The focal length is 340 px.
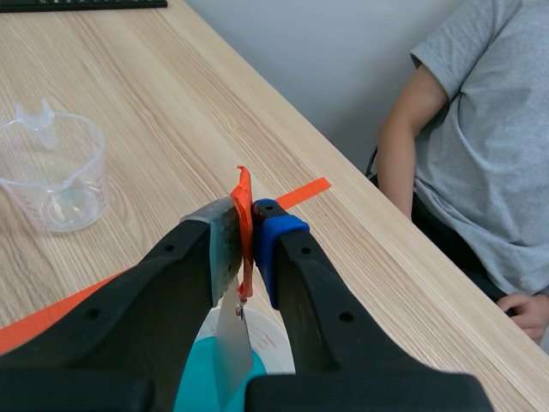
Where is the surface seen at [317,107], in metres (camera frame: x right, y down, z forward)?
(0.108, -0.274, 0.955)

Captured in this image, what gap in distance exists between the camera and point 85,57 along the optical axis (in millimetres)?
500

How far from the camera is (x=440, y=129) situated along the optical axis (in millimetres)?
693

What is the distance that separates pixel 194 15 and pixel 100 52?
23.0 cm

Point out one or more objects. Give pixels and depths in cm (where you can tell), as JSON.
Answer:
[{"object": "orange tag", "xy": [244, 193]}, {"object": "strip", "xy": [305, 192], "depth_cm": 44.8}, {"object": "blue liquid", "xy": [196, 389], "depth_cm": 25.4}]

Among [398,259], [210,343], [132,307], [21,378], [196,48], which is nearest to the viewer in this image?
[21,378]

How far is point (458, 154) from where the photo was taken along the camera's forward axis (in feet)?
2.117

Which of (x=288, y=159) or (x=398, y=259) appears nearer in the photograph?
(x=398, y=259)

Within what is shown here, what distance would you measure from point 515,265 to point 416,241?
31.1 centimetres

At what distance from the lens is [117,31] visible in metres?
0.562

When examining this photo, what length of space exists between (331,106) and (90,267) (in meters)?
0.786

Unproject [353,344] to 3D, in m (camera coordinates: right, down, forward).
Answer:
(0.013, 0.025, 0.060)

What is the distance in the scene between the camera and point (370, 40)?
80.1 cm

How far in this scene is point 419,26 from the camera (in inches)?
30.19

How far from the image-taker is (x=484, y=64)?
2.035 ft

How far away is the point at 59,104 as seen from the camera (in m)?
0.432

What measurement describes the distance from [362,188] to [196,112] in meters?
0.265

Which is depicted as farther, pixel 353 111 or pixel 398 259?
pixel 353 111
